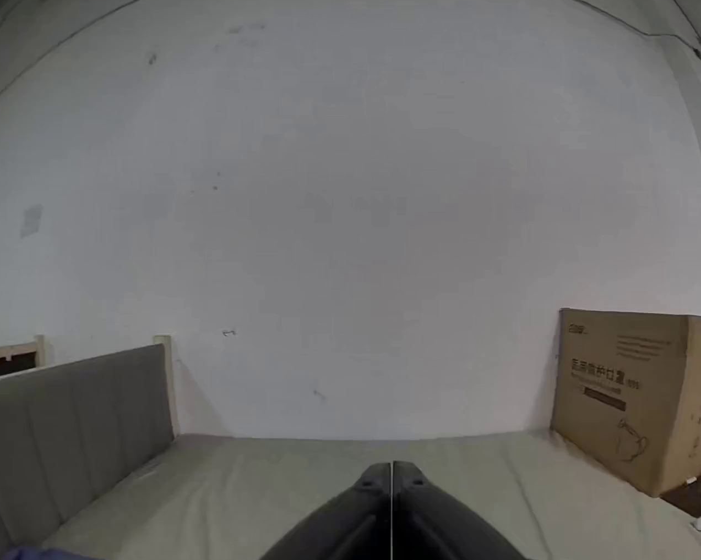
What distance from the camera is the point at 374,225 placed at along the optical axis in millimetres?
1087

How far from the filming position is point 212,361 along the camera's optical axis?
1.062 meters

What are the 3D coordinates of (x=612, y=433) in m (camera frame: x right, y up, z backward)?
(0.795, -0.437, -0.640)

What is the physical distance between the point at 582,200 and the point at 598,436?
949mm

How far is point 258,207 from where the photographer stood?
1.110 meters

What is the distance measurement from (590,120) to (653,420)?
4.447ft

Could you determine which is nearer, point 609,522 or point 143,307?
point 609,522

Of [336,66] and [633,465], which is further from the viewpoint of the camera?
[336,66]

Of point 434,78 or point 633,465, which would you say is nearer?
point 633,465

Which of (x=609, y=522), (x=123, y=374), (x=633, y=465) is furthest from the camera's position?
(x=123, y=374)

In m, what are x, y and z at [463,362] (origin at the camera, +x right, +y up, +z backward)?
(0.399, -0.286, -1.030)

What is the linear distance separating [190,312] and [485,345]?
1094mm

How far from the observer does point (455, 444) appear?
3.048ft

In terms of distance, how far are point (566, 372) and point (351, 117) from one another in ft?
4.195

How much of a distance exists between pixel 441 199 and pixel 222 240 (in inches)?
31.65

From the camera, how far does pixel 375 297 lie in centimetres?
106.3

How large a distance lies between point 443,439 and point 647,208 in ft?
4.816

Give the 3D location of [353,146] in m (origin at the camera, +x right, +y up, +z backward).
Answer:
(0.000, 0.503, -1.119)

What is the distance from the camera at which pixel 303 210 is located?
3.615 feet

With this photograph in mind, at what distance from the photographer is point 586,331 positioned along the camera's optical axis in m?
0.870

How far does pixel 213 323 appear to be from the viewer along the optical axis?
107.6 centimetres

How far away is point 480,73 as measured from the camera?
1136 millimetres

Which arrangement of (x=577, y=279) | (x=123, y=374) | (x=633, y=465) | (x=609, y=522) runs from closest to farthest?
(x=609, y=522)
(x=633, y=465)
(x=123, y=374)
(x=577, y=279)
